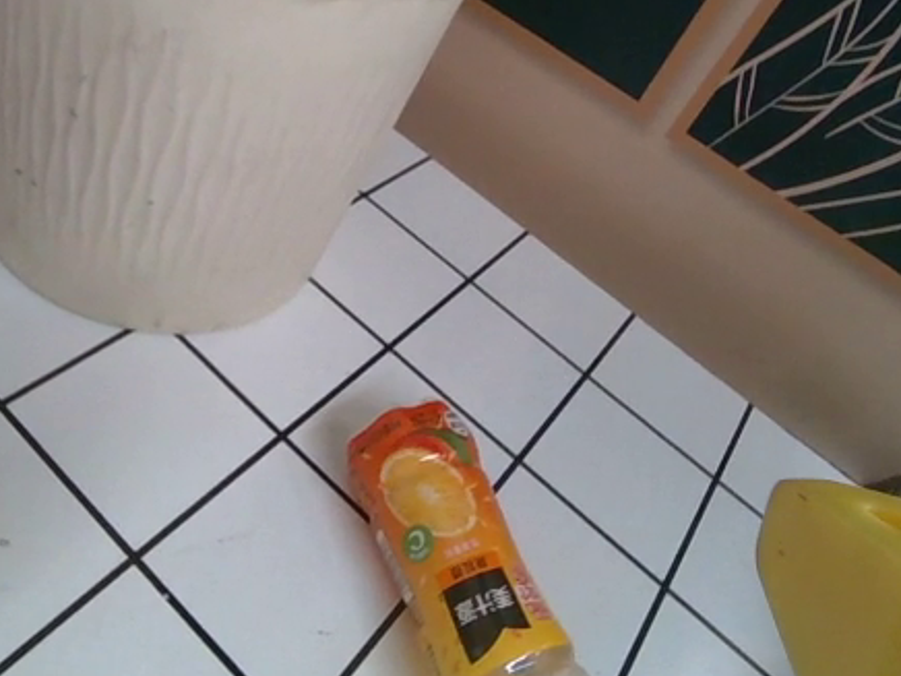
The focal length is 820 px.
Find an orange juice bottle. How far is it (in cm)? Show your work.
Location: (463, 567)
Opposite edges: (408, 602), (518, 549)
Size in the image = √((518 − 408)² + (602 − 549)²) = 122 px
Actual size ≈ 5.3 cm
Distance from the camera = focal length × actual size / size in the image = 820 × 5.3 / 122 = 35.6 cm
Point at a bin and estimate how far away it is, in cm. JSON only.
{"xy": [164, 94], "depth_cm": 33.3}
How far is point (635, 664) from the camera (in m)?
0.402
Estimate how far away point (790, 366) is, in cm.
62.4
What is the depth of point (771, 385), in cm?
63.8
